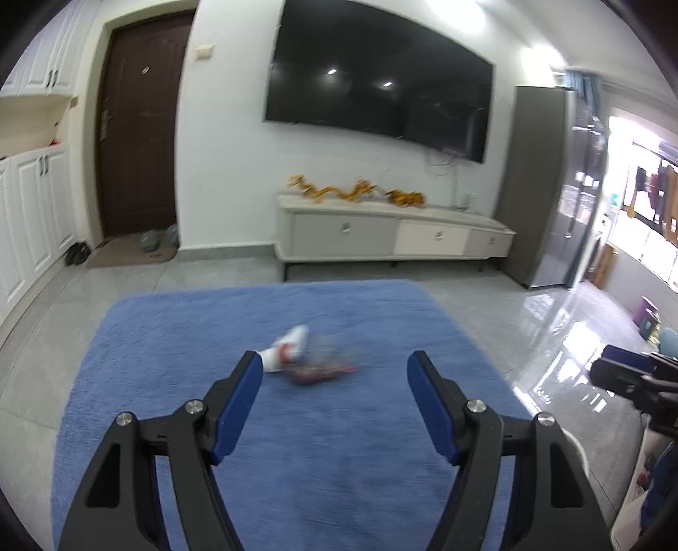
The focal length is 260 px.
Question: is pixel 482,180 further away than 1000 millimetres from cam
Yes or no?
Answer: Yes

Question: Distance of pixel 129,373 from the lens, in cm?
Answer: I'd say 22.8 centimetres.

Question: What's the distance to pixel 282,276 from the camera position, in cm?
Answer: About 139.7 centimetres.

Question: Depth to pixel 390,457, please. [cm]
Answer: Maybe 20.3 centimetres.

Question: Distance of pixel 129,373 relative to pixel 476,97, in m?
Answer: About 2.161 metres apart.

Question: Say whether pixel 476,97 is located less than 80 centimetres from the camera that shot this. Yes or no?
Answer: No

